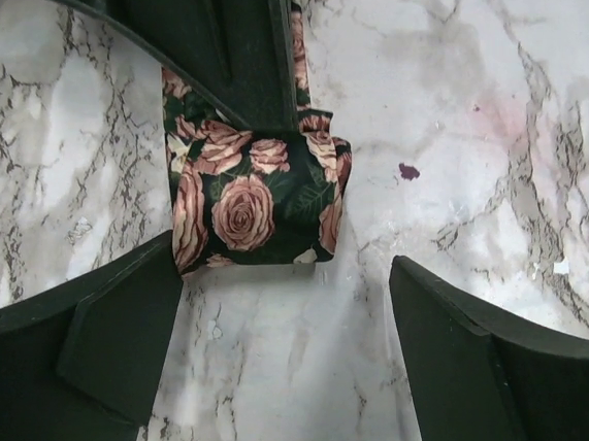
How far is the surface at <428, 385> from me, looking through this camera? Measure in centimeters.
Estimated at 10.5 cm.
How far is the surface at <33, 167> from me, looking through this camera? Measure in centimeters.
Estimated at 17.2 cm.
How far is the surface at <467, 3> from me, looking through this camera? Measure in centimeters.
Estimated at 21.0 cm.
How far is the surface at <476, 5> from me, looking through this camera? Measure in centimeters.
Estimated at 21.0 cm.
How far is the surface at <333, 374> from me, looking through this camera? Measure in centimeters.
Estimated at 15.4 cm.
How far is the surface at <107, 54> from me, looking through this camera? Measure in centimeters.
Estimated at 19.0 cm.
